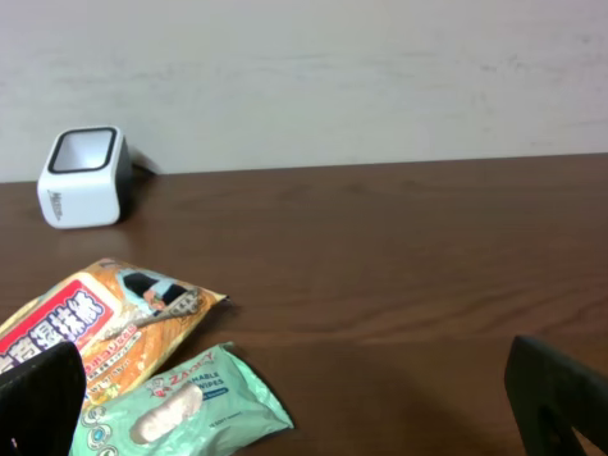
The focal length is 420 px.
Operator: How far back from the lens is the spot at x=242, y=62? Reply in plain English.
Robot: Approximately 519 mm.
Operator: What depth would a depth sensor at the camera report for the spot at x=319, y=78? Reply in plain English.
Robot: It's 531 mm away.
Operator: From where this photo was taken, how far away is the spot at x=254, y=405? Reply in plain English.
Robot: Roughly 255 mm.
